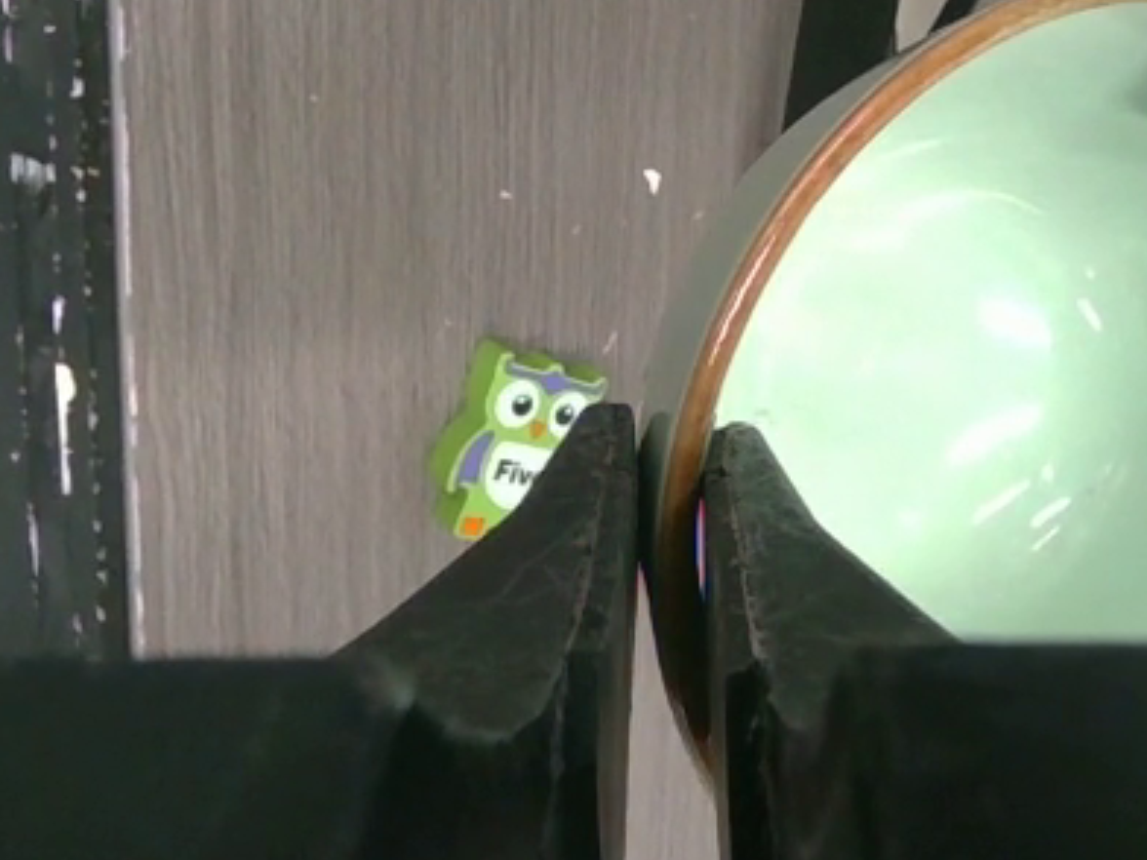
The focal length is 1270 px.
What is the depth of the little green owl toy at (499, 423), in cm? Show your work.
Real span: about 6.3 cm
Edges: (440, 500), (549, 359)
Span in pixels = sqrt((549 - 440)^2 + (500 - 359)^2) = 178 px
Depth = focal length * real span / span in pixels = 1270 * 6.3 / 178 = 44.9 cm
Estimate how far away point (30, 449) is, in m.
0.38
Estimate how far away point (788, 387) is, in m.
0.17
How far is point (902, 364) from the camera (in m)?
0.18
